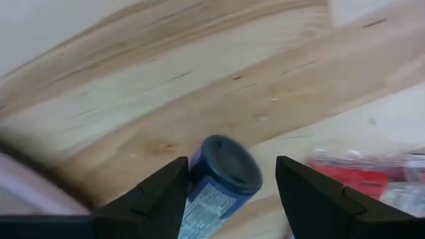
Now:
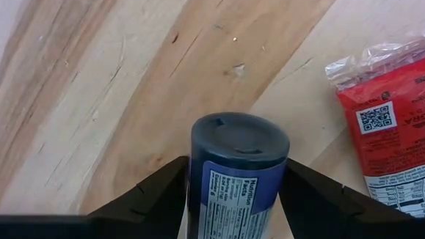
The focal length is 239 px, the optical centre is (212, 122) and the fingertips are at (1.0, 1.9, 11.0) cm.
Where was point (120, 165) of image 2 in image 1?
[137, 135]
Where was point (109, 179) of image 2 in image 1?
[121, 140]
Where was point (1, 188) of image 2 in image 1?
[26, 103]
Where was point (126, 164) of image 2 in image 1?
[142, 137]
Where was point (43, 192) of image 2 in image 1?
[58, 125]
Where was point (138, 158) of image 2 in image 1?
[154, 137]
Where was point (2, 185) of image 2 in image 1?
[29, 101]
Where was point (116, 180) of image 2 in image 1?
[126, 143]
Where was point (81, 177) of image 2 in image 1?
[100, 127]
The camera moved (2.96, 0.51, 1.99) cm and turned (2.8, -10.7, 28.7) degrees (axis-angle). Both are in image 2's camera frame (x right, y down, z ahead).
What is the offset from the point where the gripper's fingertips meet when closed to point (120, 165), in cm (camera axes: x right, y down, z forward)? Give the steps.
Match in image 1: (137, 135)
Lens distortion: small
Without the rotation = (137, 135) rotated by (-2.8, 10.7, -28.7) degrees = (199, 168)
Disparity in x = 199 − 120 = 79 px
Pixels from centre = 199 − 212 = -13 px
Depth = (focal length × move right − pixels from centre × move ahead) / disparity = (239 × 2.96 − (-13) × 1.99) / 79 = (707.44 − (-25.87)) / 79 = 733.31 / 79 = 9.3 cm
Right of the camera = (x − centre x) × depth / focal length = (120 − 212) × 9.3 / 239 = -3.6 cm
Down from the camera = (y − centre y) × depth / focal length = (165 − 122) × 9.3 / 239 = 1.7 cm
From the fingertips = (right, down, depth) − fingertips = (-3.6, 1.7, 9.3) − (1.0, 1.9, 11.0) = (-4.6, -0.2, -1.7) cm
If I closed now, would that point be between the fingertips? maybe
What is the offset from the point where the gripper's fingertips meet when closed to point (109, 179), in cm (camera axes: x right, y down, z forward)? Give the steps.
Match in image 1: (121, 140)
Lens distortion: small
Without the rotation = (121, 140) rotated by (-2.8, 10.7, -28.7) degrees = (188, 180)
Disparity in x = 188 − 109 = 79 px
Pixels from centre = 188 − 212 = -24 px
Depth = (focal length × move right − pixels from centre × move ahead) / disparity = (239 × 2.96 − (-24) × 1.99) / 79 = (707.44 − (-47.76)) / 79 = 755.2 / 79 = 9.6 cm
Right of the camera = (x − centre x) × depth / focal length = (109 − 212) × 9.6 / 239 = -4.1 cm
Down from the camera = (y − centre y) × depth / focal length = (179 − 122) × 9.6 / 239 = 2.3 cm
From the fingertips = (right, down, depth) − fingertips = (-4.1, 2.3, 9.6) − (1.0, 1.9, 11.0) = (-5.1, 0.4, -1.4) cm
If I closed now, would that point be between the fingertips? no
